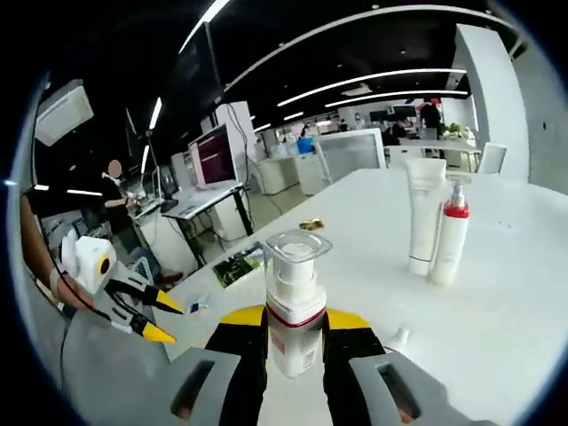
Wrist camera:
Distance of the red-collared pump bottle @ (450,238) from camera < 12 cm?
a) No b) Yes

a

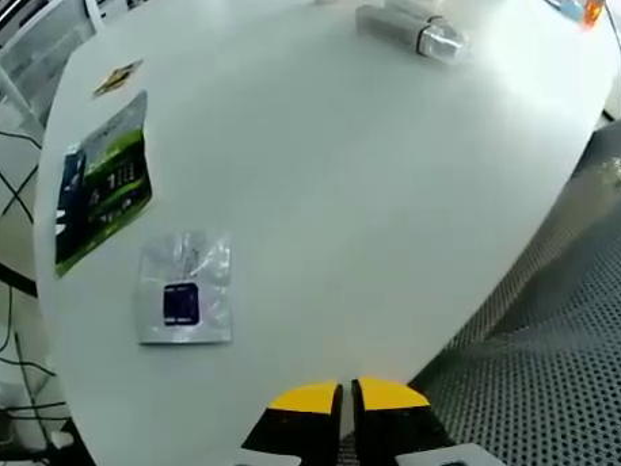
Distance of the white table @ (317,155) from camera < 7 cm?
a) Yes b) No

b

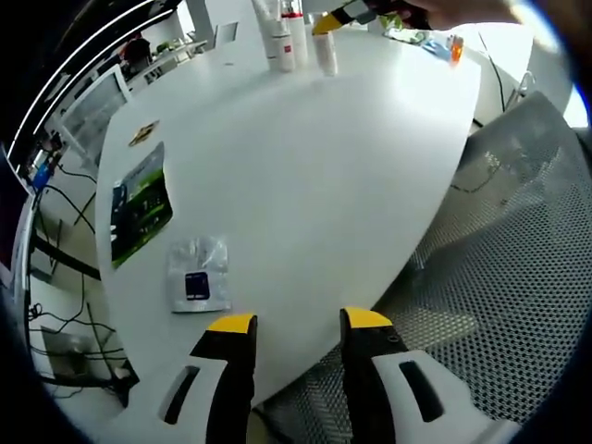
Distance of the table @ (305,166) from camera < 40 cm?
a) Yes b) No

a

